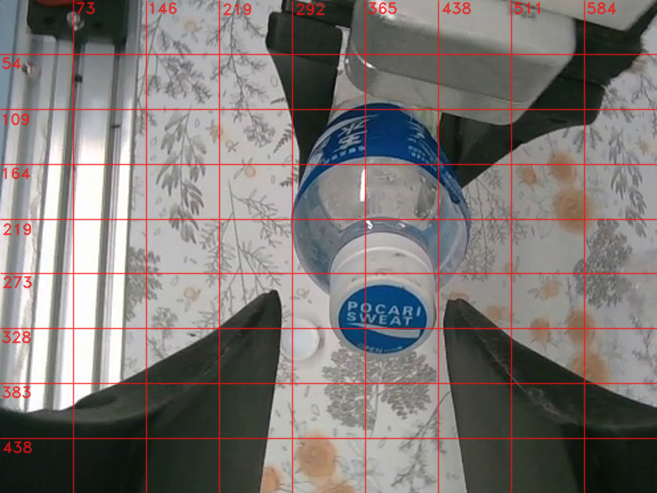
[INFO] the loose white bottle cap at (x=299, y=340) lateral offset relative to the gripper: left by 0.051 meters
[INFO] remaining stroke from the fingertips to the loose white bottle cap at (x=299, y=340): 0.116 meters
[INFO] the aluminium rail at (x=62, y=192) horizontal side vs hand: left
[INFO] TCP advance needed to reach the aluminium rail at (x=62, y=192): 0.196 meters
